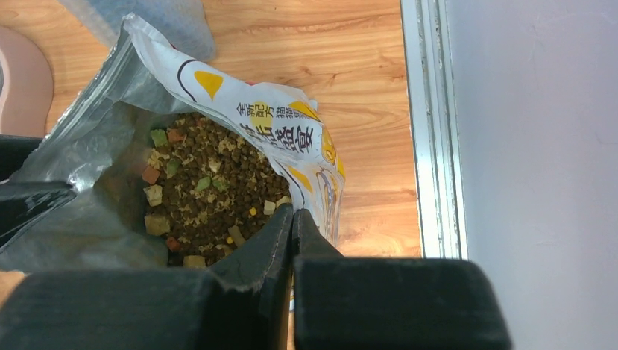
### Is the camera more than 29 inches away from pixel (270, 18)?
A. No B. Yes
A

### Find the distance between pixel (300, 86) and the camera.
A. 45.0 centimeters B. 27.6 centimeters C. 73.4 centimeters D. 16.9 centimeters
A

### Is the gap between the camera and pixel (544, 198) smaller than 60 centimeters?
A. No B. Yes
B

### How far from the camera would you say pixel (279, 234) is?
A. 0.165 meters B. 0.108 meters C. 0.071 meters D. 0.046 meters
B

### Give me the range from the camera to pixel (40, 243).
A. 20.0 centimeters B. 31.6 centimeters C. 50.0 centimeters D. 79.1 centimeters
A

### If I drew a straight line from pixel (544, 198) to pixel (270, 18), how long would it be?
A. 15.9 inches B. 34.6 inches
A

